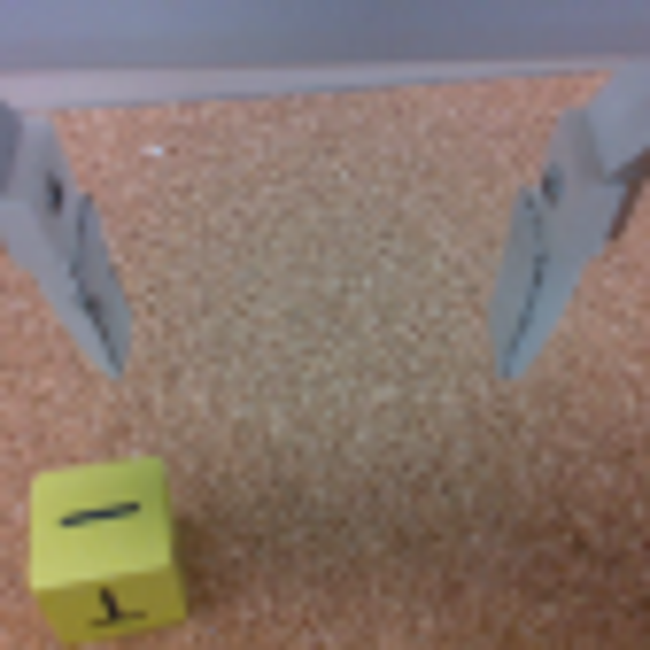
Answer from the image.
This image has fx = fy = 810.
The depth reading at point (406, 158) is 0.373 m.
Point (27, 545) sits 0.245 m from the camera.
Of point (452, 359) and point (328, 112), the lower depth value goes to point (452, 359).
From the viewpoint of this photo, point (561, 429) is 0.274 m away.
